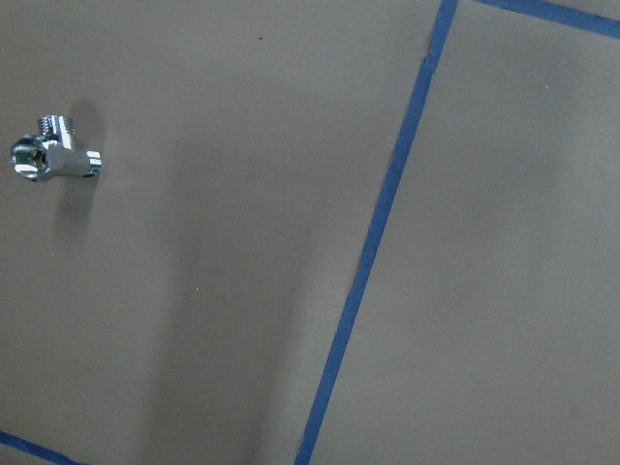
[request] Say whether pixel (215,340) is located less than 6 in from the camera that shot this.
[reply] No.
[request] How far does the camera sit from pixel (215,134)? Measure in inches.
[reply] Roughly 12.0 in.
[request] Tell me the distance from the viewpoint to pixel (183,240). Measure in inches.
[reply] About 12.4 in.
[request] At what distance from the camera does pixel (523,428) appear? Measure in inches.
[reply] I'd estimate 11.9 in.
[request] Tell me how far into the scene pixel (191,297) sits, measured from the camera. Measure in inches.
[reply] Depth: 12.6 in.
[request] Depth of pixel (108,293) from the viewer? Measure in inches.
[reply] That's 12.8 in.
[request] Estimate how far from the lens pixel (19,443) is. Measure in inches.
[reply] It's about 13.6 in away.
